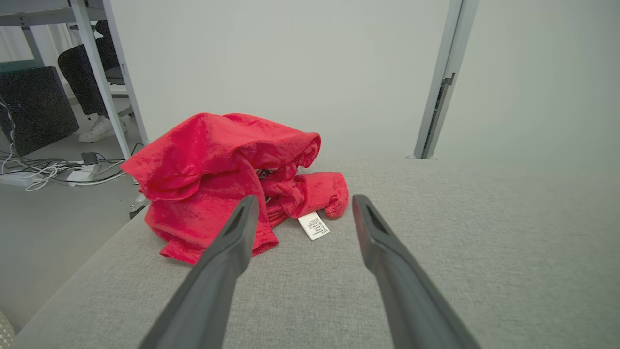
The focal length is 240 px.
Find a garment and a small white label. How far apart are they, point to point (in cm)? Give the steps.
Garment: pixel (194, 168), depth: about 23.9 cm
Small white label: pixel (315, 228), depth: about 26.9 cm
Difference in the image plane: about 13.9 cm
Depth difference = 26.9 - 23.9 = 3.0 cm
Distance = sqrt(difference in the image plane^2 + depth difference^2) = sqrt(13.9^2 + 3.0^2) = 14.2 cm
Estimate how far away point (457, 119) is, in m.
0.749
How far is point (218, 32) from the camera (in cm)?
69.1
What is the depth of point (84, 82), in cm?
134.8
